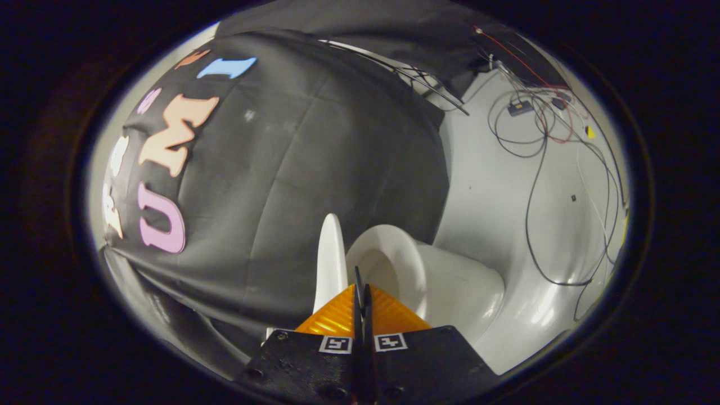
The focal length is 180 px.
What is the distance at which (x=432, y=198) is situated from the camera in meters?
0.647

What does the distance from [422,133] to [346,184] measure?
1.324 feet

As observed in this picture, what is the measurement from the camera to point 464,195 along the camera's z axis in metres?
0.595

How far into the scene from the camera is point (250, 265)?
488mm

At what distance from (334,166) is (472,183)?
0.487 metres

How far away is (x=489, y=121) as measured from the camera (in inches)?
20.78

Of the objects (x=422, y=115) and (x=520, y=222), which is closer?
(x=520, y=222)

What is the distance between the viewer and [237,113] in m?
0.412

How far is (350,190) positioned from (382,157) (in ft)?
0.556

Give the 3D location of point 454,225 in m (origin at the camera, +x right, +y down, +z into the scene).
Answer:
(0.322, 0.081, 0.599)

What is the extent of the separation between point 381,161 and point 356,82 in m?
0.371

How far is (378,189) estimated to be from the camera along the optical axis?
0.580m

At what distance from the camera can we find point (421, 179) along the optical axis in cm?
63.3

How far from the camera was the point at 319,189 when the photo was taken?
0.521 metres

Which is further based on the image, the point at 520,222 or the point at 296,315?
the point at 296,315

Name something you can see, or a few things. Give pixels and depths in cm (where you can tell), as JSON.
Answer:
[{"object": "toilet bowl", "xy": [466, 298]}, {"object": "toilet seat", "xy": [396, 255]}, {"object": "small dark box", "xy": [520, 107]}, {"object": "pale grey floor", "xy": [490, 185], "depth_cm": 49.9}, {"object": "toilet lid", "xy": [330, 259]}]

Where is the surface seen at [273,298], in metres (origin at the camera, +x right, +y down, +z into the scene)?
(-0.336, 0.388, 0.518)

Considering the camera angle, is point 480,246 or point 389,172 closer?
point 480,246
